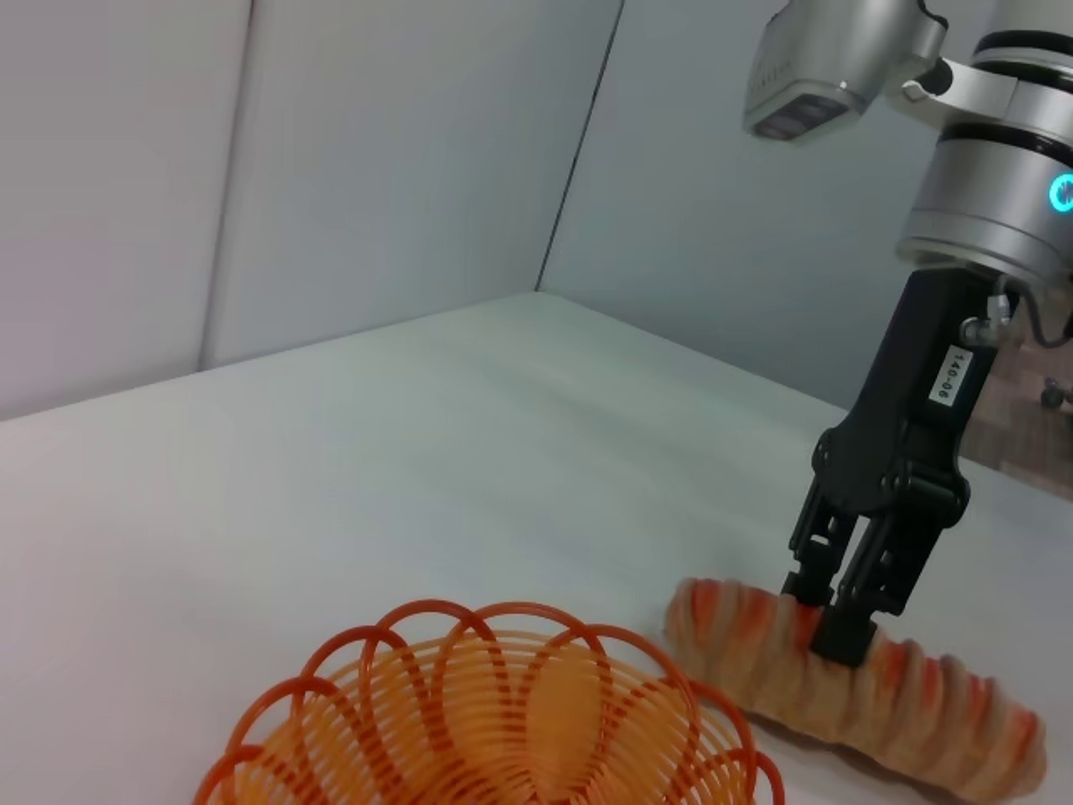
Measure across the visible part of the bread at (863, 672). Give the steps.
Real size ≈ 4.3 cm
Edge pixels: (835, 742), (881, 630)
Size in the image = sqrt((881 - 835)^2 + (742 - 630)^2) = 121 px
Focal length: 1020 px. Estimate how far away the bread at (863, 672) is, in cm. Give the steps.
Distance from the camera = focal length * real size / size in the image = 1020 * 4.3 / 121 = 36.2 cm
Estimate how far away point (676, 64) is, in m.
0.779
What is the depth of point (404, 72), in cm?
58.4
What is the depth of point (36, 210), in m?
0.415
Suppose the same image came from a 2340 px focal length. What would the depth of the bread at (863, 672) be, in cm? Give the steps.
Distance from the camera = focal length * real size / size in the image = 2340 * 4.3 / 121 = 83.2 cm
